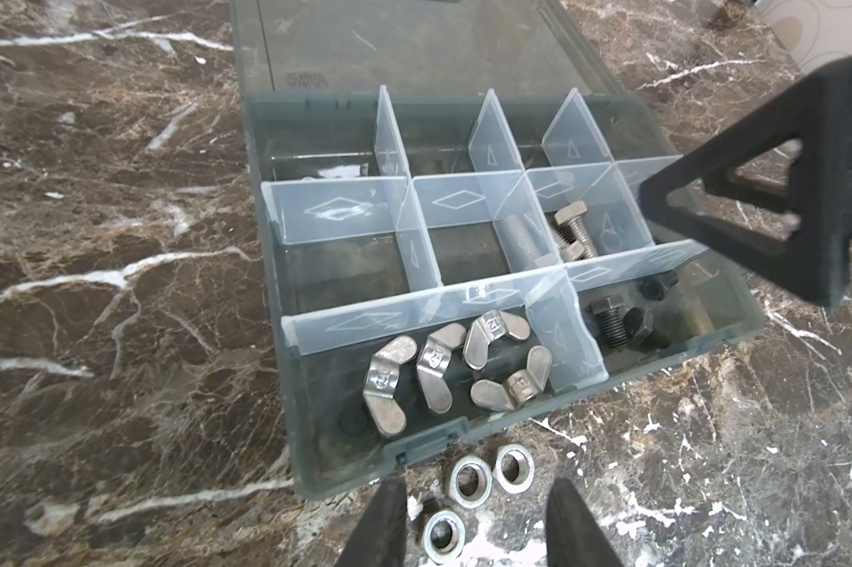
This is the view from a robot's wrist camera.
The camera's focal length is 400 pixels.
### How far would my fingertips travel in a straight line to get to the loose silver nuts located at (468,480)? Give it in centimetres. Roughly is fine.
approx 14 centimetres

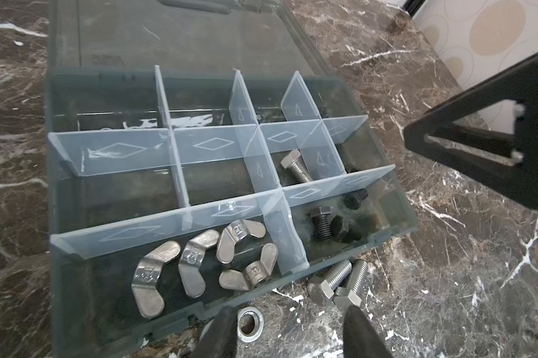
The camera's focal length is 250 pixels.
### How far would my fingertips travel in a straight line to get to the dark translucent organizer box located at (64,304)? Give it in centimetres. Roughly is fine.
approx 14 centimetres

